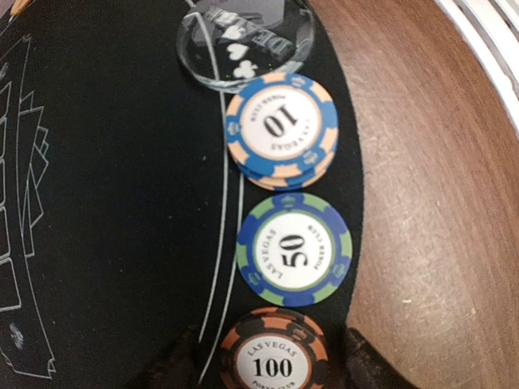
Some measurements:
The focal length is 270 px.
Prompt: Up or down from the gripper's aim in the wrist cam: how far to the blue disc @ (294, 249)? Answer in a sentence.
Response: In end-effector coordinates, the vertical delta from the gripper's pointing axis to the blue disc @ (294, 249) is 3.5 centimetres up.

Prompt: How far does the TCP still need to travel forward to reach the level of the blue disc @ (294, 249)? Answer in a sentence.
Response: Along where the gripper points, the separation between its tips and the blue disc @ (294, 249) is 1.3 centimetres.

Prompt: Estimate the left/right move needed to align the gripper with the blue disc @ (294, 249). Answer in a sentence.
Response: The left/right gap between the gripper fingers and the blue disc @ (294, 249) measures 0.8 centimetres right.

